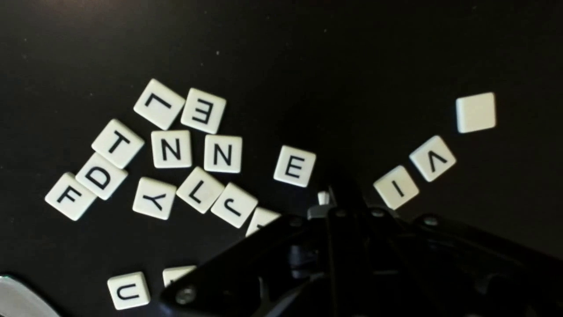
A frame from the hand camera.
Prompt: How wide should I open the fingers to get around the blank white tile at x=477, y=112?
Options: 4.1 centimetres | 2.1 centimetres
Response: 2.1 centimetres

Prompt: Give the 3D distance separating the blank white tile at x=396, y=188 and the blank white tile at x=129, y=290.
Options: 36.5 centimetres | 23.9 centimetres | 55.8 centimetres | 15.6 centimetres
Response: 15.6 centimetres

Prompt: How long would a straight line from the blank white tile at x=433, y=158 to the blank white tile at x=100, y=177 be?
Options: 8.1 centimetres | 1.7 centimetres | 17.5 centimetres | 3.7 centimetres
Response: 17.5 centimetres

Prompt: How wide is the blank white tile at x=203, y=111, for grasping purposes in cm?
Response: 1.8 centimetres.

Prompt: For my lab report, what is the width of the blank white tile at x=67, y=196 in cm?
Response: 2.0 centimetres.

